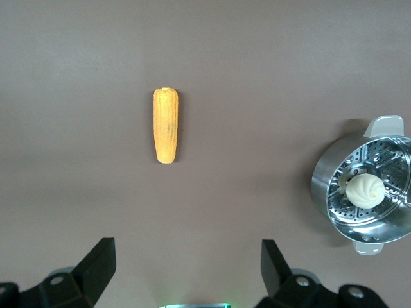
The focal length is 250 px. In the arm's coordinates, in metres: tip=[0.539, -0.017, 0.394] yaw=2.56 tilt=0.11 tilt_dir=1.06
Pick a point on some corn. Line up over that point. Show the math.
Corn: pixel (167, 125)
Going straight down, the gripper lands at: (198, 141)
Offset right in the image ≈ -0.062 m
Offset up in the image ≈ 0.041 m
Image right, in the arm's axes = (cos(yaw), sin(yaw)) = (cos(2.56), sin(2.56)) = (-0.836, 0.549)
Image up, in the arm's axes = (-sin(yaw), cos(yaw)) = (-0.549, -0.836)
Move = offset right * image right + offset up * image up = -0.062 * (-0.836, 0.549) + 0.041 * (-0.549, -0.836) = (0.029, -0.068) m
Target = tip + move = (0.539, -0.017) + (0.029, -0.068) = (0.568, -0.085) m
Distance to move = sqrt(0.029^2 + (-0.068)^2) = 0.074 m
Lined up before the move (within 0.02 m)? 0.074 >= 0.02, so no
